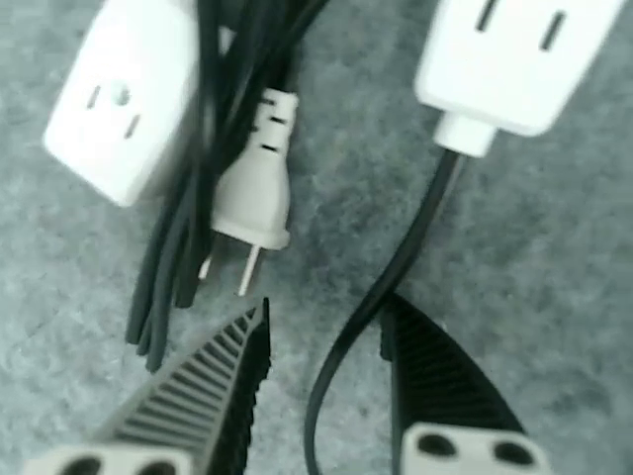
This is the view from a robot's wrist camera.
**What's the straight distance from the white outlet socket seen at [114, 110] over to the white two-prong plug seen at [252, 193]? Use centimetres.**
3.9

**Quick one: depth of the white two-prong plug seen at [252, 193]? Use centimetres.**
11.8

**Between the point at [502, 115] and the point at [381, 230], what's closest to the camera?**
point at [502, 115]

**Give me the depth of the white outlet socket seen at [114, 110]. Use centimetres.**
11.1

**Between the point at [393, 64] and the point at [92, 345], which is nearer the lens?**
point at [393, 64]

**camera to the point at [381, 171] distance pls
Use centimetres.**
11.7

